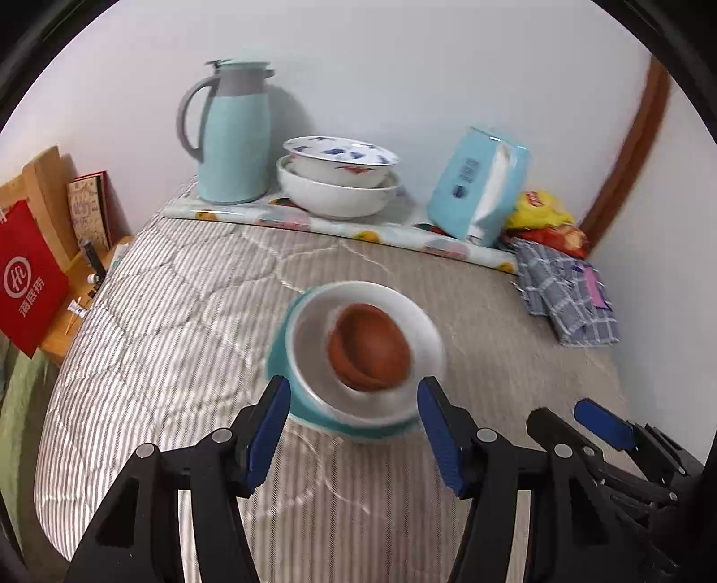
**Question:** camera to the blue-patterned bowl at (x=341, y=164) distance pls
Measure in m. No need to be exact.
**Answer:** It's about 0.32 m away.

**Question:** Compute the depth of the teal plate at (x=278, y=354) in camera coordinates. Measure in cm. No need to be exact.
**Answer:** 22 cm, roughly.

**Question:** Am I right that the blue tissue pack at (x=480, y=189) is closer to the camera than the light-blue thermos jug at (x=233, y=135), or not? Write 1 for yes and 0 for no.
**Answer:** 0

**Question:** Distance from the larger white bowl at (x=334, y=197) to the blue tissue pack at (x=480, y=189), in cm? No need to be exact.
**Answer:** ~23 cm

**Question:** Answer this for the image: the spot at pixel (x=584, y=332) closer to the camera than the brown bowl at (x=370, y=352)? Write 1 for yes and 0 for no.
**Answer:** 0

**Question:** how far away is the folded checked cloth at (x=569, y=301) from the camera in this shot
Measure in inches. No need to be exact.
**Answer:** 13 in or so.

